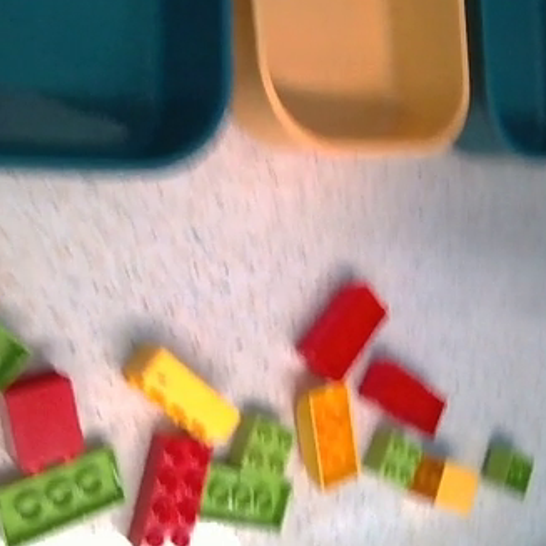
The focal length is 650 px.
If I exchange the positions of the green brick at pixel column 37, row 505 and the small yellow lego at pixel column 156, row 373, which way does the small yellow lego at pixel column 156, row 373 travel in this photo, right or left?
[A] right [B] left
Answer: B
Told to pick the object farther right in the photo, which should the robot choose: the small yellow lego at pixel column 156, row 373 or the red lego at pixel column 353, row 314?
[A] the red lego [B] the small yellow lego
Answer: A
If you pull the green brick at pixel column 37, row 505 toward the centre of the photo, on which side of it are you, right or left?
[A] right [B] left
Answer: A
